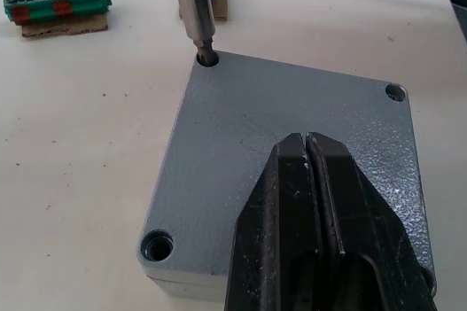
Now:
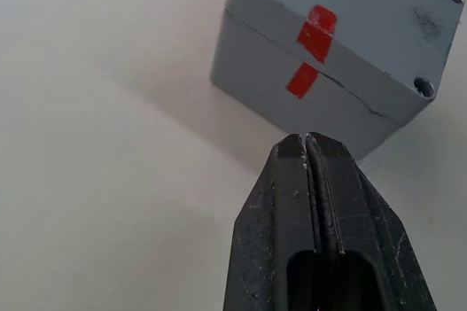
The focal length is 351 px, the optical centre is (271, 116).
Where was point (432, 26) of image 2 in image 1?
[390, 159]
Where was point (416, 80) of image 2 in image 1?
hidden
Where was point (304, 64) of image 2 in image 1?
hidden
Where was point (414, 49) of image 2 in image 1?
hidden
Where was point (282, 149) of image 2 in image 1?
on the gripper
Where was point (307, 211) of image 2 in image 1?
on the gripper
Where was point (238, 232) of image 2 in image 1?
on the gripper
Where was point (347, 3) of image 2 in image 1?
hidden
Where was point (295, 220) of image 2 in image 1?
on the gripper
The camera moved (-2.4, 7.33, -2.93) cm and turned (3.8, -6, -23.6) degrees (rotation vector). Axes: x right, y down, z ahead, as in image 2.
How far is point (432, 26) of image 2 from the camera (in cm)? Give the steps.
Same point in image 1: (390, 159)
Lens distortion: small
With the camera's turn undone = (390, 159) rotated by (-3.8, 6, 23.6) degrees = (400, 239)
Parallax in y = 239 - 26 = 213 px
Pixels from centre = 239 - 116 = 123 px
Depth = (focal length · move down - pixels from centre · move ahead) / parallax = (351 · 7.33 - 123 · (-2.93)) / 213 = (2572.83 - (-360.39)) / 213 = 2933.22 / 213 = 13.8 cm
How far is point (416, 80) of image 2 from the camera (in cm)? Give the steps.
Same point in image 1: hidden, so can't triangulate
Estimated depth ≈ 11.7 cm
